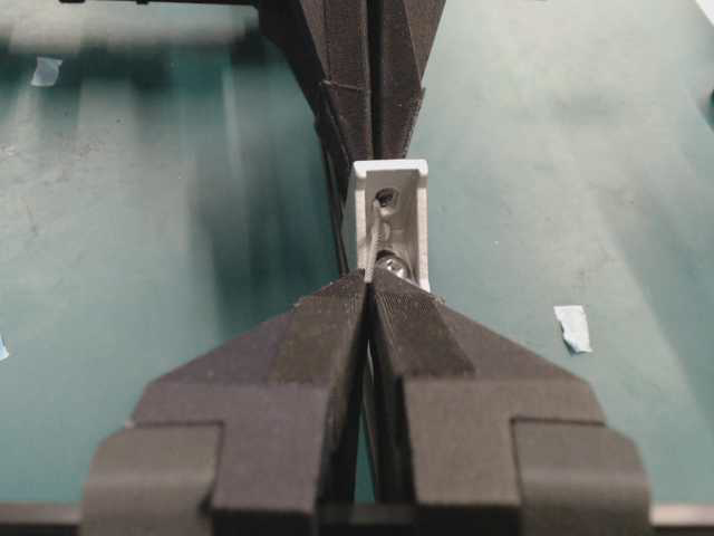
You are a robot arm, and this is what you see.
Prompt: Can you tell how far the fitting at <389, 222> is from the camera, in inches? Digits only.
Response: 7.1

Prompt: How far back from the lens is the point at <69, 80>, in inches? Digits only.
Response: 10.6

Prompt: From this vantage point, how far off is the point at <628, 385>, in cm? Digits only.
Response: 9.6

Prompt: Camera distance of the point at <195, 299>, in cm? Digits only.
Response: 15.8

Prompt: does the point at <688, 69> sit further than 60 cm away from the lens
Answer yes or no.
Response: No

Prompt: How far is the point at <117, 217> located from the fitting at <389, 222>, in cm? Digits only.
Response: 10.2

